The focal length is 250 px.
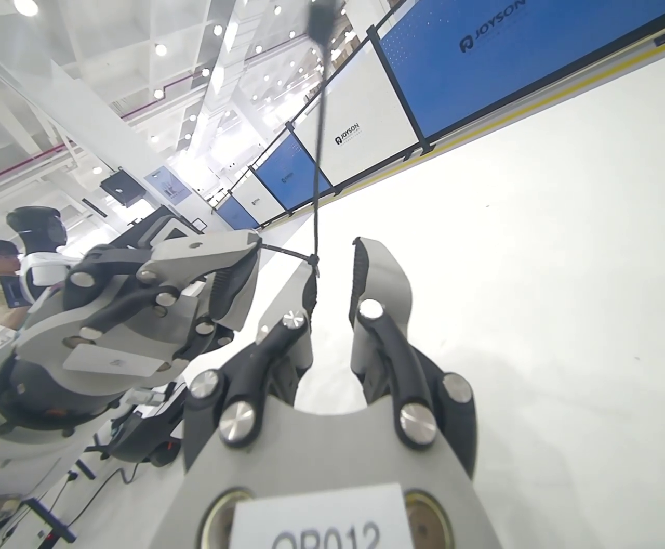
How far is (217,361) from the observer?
1.399ft

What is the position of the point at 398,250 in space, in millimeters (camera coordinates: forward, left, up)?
(323, -86, 14)

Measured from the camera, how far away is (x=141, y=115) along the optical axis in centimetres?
587.6

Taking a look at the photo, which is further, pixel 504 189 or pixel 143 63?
pixel 143 63

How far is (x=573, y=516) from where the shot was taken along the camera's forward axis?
0.096 metres

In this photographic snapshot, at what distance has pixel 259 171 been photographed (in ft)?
12.559

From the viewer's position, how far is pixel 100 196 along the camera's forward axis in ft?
16.643

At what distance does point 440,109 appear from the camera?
207.6 centimetres

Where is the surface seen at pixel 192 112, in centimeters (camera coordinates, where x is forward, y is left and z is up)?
(651.8, 406.1, 415.6)

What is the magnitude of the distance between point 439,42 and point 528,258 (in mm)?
2332

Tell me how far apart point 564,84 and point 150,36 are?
7592 mm

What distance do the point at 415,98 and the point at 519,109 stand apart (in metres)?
0.805

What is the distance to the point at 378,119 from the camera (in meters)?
2.369

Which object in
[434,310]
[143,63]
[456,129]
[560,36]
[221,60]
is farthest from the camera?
[221,60]

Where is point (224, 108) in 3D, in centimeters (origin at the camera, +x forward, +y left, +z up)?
(663.4, 320.2, 432.8)

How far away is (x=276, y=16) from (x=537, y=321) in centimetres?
942.0

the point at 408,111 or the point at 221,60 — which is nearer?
the point at 408,111

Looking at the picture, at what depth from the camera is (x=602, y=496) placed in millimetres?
96

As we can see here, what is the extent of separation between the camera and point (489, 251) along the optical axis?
22.8cm

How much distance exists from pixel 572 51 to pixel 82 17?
7228mm

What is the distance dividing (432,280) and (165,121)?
845.8cm

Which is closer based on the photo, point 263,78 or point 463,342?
point 463,342

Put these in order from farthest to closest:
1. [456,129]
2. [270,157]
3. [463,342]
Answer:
[270,157] → [456,129] → [463,342]
